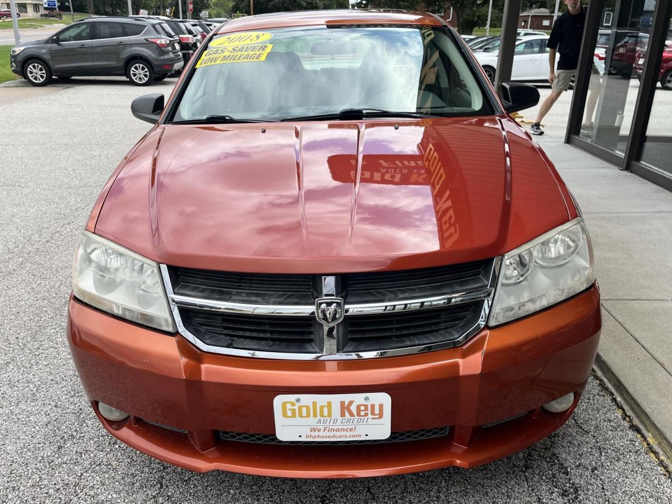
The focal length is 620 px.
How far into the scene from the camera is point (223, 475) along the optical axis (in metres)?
2.24

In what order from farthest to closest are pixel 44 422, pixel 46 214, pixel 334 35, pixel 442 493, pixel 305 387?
pixel 46 214
pixel 334 35
pixel 44 422
pixel 442 493
pixel 305 387

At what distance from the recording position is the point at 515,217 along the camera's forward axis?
1.99m

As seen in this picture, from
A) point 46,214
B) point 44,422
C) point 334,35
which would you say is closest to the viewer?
point 44,422

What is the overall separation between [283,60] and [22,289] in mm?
2231

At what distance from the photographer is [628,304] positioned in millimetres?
3478

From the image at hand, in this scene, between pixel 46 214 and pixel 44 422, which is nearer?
pixel 44 422

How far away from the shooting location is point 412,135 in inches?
101

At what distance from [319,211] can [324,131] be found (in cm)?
76

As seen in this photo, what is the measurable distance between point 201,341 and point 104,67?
53.8 ft

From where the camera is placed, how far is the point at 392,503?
2.11 m

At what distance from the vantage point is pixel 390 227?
1.87 meters

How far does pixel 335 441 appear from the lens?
1806 millimetres

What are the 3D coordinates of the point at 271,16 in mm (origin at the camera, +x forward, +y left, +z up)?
(3873, 403, 1460)

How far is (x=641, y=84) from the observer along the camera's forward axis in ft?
21.8

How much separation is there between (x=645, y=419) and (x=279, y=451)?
5.21ft

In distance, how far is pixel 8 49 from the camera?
28067mm

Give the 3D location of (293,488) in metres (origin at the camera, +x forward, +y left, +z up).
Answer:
(2.18, 0.15, -0.84)

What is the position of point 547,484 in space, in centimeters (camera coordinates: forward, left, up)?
(219, -75, -83)

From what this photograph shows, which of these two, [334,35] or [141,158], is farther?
[334,35]

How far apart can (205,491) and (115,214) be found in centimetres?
102

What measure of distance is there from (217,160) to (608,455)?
6.13ft

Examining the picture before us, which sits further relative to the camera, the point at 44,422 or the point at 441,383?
the point at 44,422
